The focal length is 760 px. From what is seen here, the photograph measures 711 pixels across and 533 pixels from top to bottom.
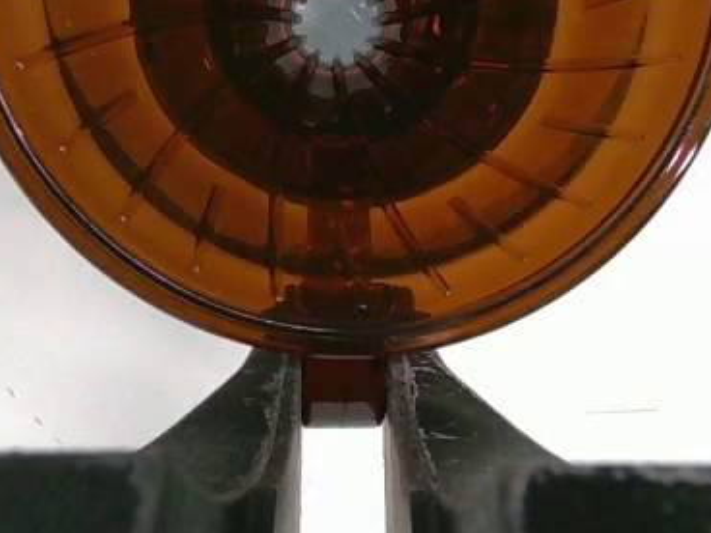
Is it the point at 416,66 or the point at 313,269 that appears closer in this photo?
the point at 313,269

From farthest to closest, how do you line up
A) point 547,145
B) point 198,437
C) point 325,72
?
point 325,72
point 547,145
point 198,437

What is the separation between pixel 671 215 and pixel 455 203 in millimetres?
164

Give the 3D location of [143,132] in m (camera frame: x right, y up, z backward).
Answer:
(-0.037, 0.024, -0.131)

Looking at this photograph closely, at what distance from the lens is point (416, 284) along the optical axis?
0.121 meters

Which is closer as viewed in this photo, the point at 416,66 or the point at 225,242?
the point at 225,242

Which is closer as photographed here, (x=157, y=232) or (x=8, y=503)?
(x=8, y=503)

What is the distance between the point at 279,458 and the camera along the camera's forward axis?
7.8 cm

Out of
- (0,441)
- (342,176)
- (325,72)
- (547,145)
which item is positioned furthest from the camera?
(0,441)

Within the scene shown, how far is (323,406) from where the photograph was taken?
0.122 meters

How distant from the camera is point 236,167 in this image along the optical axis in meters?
0.147

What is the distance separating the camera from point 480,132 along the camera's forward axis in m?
0.151

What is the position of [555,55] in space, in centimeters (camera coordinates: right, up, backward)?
(3.8, 4.1, -14.2)

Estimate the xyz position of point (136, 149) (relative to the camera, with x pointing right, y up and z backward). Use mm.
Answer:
(-37, 20, -126)

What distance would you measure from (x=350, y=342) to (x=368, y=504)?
0.201 meters

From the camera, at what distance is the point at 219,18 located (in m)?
0.161

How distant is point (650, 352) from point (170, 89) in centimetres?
20.8

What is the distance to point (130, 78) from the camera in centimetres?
13.4

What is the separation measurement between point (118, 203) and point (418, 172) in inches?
2.43

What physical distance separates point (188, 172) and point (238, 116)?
29mm

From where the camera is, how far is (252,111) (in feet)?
0.537

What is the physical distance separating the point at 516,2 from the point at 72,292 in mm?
209

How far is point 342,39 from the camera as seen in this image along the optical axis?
177mm
